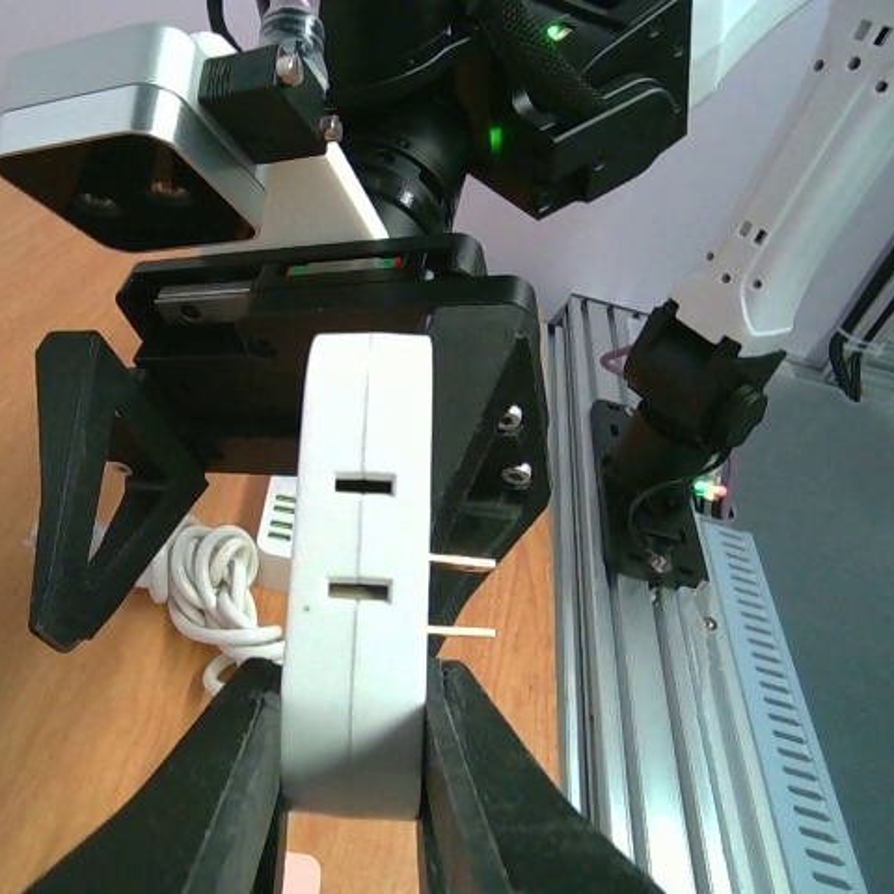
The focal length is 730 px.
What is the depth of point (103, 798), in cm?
32.3
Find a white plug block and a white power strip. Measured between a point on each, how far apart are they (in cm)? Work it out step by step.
White plug block: pixel (356, 660), depth ≈ 8.2 cm
White power strip: pixel (276, 526), depth ≈ 42.6 cm
Offset across the image ≈ 4.9 cm
Depth offset = 42.6 - 8.2 = 34.4 cm
Straight-line distance = sqrt(offset across the image^2 + depth offset^2) = sqrt(4.9^2 + 34.4^2) = 34.7 cm
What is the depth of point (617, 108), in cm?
22.8
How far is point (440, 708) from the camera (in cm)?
7.7
